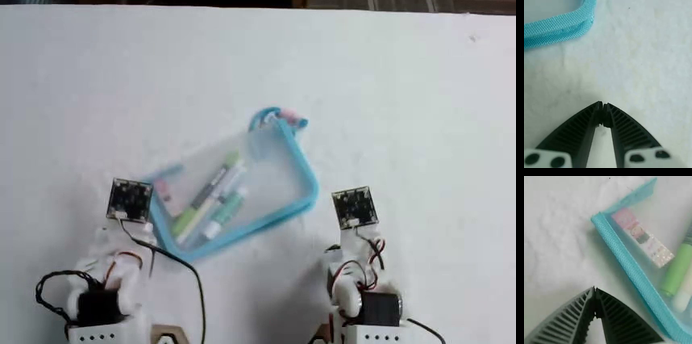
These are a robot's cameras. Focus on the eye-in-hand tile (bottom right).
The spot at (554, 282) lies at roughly eighteen centimetres from the camera.
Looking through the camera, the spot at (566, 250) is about nineteen centimetres away.
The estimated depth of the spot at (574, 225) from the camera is twenty centimetres.
